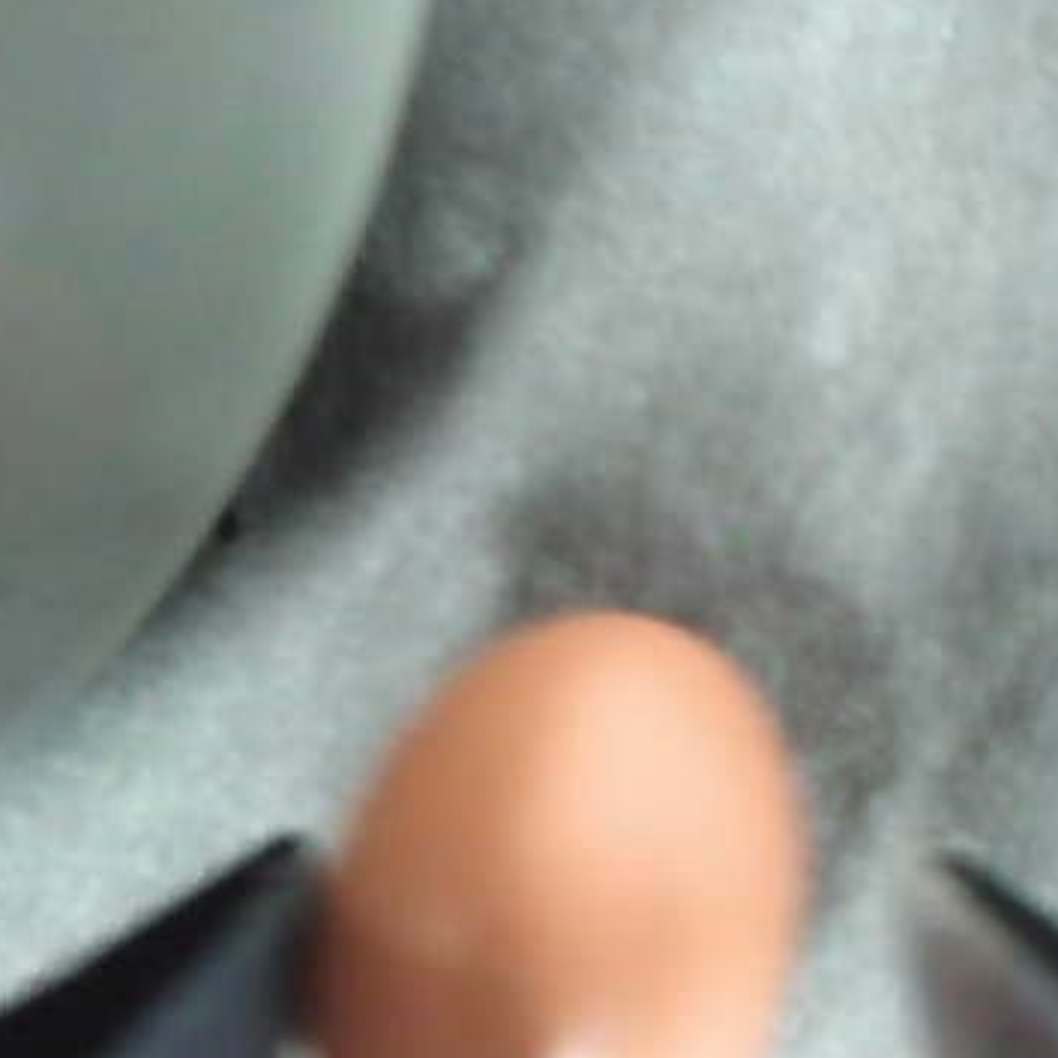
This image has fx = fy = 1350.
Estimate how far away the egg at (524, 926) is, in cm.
11.9
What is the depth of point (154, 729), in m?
0.154
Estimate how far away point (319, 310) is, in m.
0.118
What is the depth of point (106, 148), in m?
0.089
